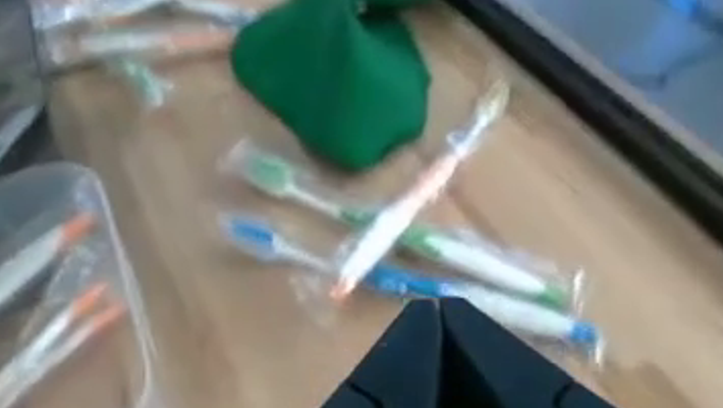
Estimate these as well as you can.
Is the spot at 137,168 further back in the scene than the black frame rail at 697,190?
yes

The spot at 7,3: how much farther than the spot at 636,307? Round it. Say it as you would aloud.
eleven centimetres

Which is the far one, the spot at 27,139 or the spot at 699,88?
the spot at 699,88

